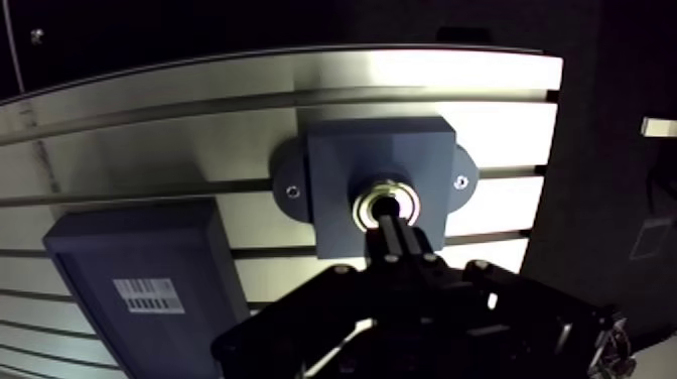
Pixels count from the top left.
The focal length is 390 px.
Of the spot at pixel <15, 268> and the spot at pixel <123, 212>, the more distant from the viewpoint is the spot at pixel <15, 268>.
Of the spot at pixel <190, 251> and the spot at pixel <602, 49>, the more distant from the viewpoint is the spot at pixel <602, 49>.
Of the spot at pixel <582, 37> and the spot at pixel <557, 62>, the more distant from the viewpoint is the spot at pixel <582, 37>.
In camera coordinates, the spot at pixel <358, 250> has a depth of 21.6 centimeters.
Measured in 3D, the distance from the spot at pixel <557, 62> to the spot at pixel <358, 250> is 16.3 centimeters.
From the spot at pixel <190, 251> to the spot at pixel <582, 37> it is 140.0 centimeters.
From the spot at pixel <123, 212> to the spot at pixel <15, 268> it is 16.1 centimeters.
